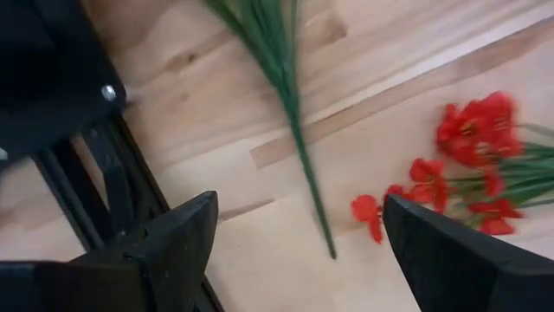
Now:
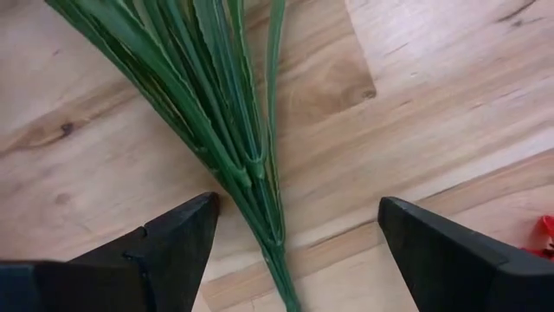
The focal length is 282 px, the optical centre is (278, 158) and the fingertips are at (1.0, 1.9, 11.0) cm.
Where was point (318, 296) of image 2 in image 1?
[321, 157]
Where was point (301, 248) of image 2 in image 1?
[310, 125]
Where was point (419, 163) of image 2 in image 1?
[372, 73]
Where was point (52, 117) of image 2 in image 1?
[184, 52]
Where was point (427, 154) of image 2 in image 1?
[376, 68]
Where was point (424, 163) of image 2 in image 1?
[374, 73]
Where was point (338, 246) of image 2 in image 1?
[331, 124]
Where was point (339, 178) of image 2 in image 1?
[329, 83]
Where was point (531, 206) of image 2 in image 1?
[443, 96]
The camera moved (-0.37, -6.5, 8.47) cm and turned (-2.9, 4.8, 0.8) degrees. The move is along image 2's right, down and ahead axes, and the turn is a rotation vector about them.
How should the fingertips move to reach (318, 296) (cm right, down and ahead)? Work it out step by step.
In image 1: (321, 157)
Lens distortion: small
Corrected for the turn = (321, 157) rotated by (2.9, -4.8, -0.8) degrees = (297, 142)
Parallax in y = 142 − 296 = -154 px
Pixels from centre = 142 − 158 = -16 px
Depth = (focal length × move down − pixels from centre × move ahead) ÷ parallax = (282 × (-6.5) − (-16) × 8.47) ÷ (-154) = (-1833 − (-135.52)) ÷ (-154) = -1697.48 ÷ (-154) = 11.0 cm
Right of the camera = (x − centre x) × depth ÷ focal length = (318 − 278) × 11.0 ÷ 282 = 1.6 cm
Down from the camera = (y − centre y) × depth ÷ focal length = (296 − 158) × 11.0 ÷ 282 = 5.4 cm
From the fingertips = (right, down, depth) − fingertips = (1.6, 5.4, 11.0) − (1.0, 1.9, 11.0) = (0.6, 3.5, 0.0) cm
Would closing now pinch that exact spot? no
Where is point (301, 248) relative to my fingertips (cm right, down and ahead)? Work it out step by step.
In image 1: (310, 125)
Lens distortion: small
Corrected for the turn = (310, 125) rotated by (2.9, -4.8, -0.8) degrees = (286, 110)
Parallax in y = 110 − 248 = -138 px
Pixels from centre = 110 − 158 = -48 px
Depth = (focal length × move down − pixels from centre × move ahead) ÷ parallax = (282 × (-6.5) − (-48) × 8.47) ÷ (-138) = (-1833 − (-406.56)) ÷ (-138) = -1426.44 ÷ (-138) = 10.3 cm
Right of the camera = (x − centre x) × depth ÷ focal length = (301 − 278) × 10.3 ÷ 282 = 0.8 cm
Down from the camera = (y − centre y) × depth ÷ focal length = (248 − 158) × 10.3 ÷ 282 = 3.3 cm
From the fingertips = (right, down, depth) − fingertips = (0.8, 3.3, 10.3) − (1.0, 1.9, 11.0) = (-0.2, 1.4, -0.7) cm
Would closing now pinch that exact spot? maybe
